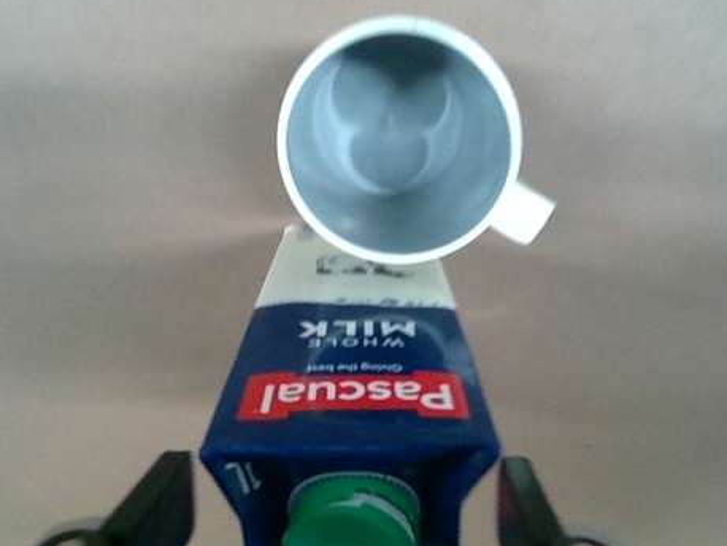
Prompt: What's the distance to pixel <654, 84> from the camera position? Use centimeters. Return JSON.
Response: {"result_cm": 28.5}

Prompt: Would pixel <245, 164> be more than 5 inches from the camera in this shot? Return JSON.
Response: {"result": true}

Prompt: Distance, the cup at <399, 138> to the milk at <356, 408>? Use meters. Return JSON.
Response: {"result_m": 0.170}

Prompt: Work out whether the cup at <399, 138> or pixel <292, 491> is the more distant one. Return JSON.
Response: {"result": "cup at <399, 138>"}

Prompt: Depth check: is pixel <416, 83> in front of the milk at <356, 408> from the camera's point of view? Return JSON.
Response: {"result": false}

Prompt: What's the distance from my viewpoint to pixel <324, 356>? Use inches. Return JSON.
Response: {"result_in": 6.8}

